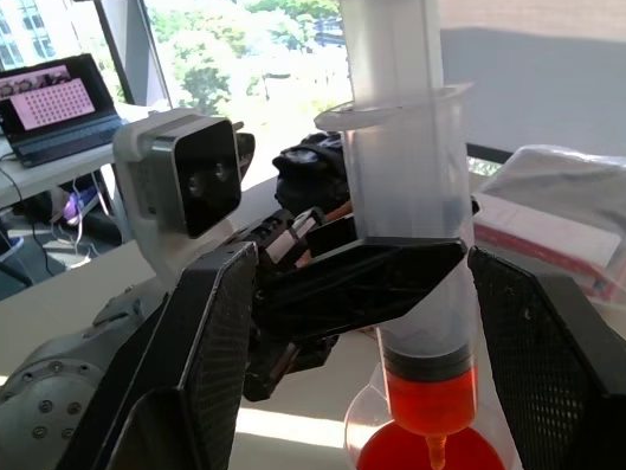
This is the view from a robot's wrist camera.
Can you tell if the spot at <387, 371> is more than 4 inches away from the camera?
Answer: yes
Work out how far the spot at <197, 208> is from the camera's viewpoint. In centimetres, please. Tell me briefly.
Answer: In this image, the depth of the spot at <197, 208> is roughly 17.9 centimetres.
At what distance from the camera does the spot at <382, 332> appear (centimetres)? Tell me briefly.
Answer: From the lens, the spot at <382, 332> is about 17.0 centimetres away.
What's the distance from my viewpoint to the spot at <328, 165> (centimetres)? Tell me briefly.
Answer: The spot at <328, 165> sits 66.4 centimetres from the camera.
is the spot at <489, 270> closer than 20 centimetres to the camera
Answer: yes
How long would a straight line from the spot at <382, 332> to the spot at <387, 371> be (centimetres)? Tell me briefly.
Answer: The estimated distance from the spot at <387, 371> to the spot at <382, 332> is 1.8 centimetres.
